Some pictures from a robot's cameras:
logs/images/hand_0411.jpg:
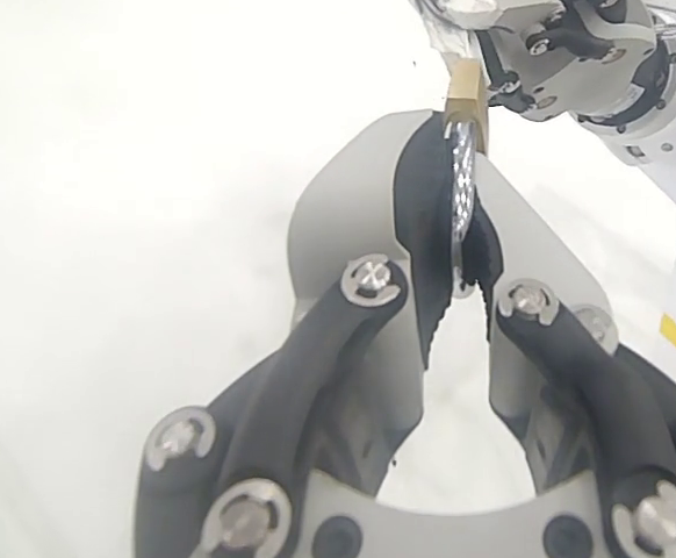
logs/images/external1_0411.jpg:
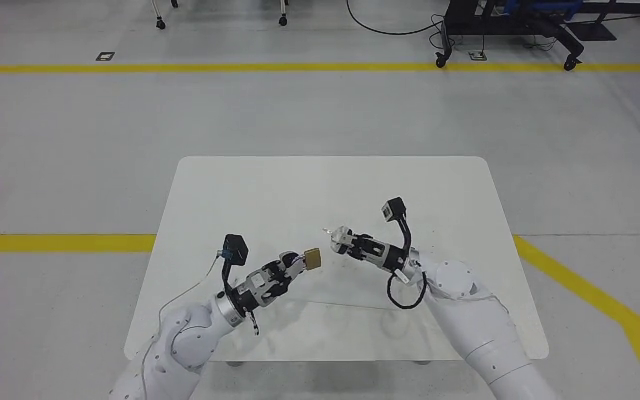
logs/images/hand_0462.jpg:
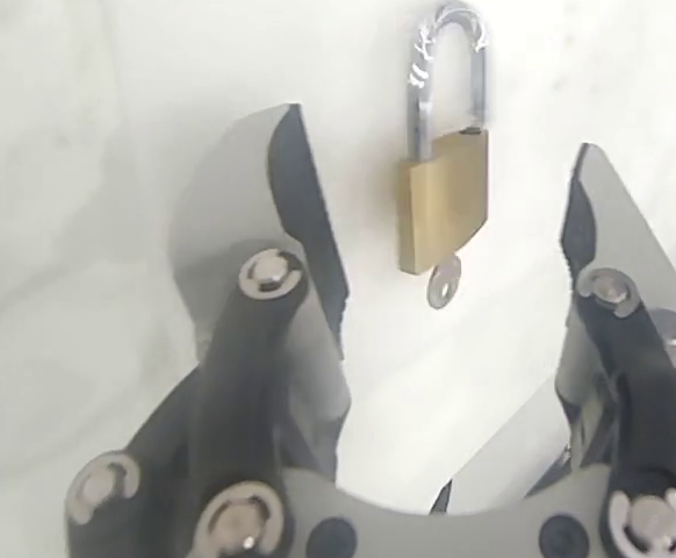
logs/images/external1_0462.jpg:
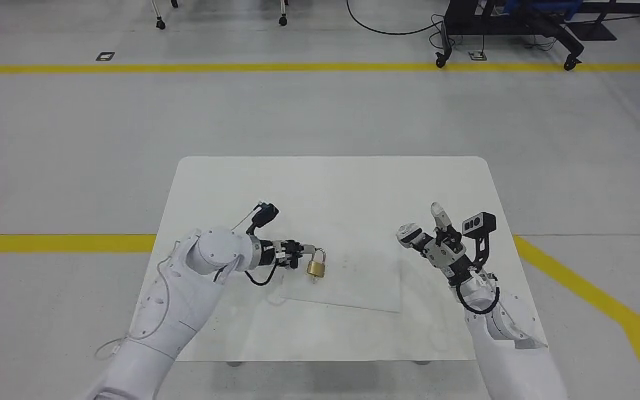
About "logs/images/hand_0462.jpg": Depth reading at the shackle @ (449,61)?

16.0 cm

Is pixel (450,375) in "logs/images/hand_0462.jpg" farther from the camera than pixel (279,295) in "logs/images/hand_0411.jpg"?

nope

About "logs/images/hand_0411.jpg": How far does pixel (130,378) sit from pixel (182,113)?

16.3 cm

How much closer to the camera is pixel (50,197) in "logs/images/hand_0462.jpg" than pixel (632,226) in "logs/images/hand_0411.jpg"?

40.7 cm

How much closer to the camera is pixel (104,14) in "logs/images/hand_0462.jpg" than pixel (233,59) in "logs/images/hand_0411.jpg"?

28.8 cm

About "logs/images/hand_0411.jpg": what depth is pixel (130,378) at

25.4 cm

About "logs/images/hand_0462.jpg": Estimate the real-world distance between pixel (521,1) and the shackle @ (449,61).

3.8 cm

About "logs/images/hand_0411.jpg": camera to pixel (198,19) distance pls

39.9 cm

